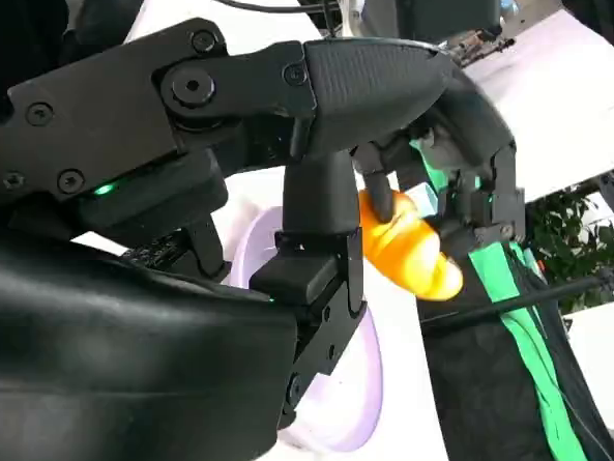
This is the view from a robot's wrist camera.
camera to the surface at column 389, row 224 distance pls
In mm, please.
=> around 229 mm
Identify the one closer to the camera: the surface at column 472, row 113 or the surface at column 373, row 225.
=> the surface at column 472, row 113
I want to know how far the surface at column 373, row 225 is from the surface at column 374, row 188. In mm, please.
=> around 21 mm
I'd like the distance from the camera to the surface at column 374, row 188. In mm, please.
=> around 226 mm
